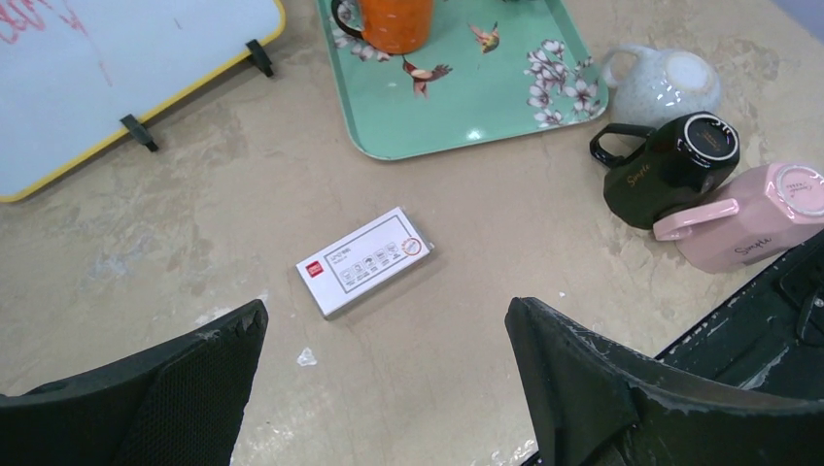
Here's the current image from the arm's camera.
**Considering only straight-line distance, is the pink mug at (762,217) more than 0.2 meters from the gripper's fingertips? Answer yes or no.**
Yes

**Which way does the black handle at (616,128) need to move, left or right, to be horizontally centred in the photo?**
left

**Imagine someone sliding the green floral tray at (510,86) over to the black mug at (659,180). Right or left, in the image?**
right

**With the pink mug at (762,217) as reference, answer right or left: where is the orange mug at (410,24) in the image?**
left

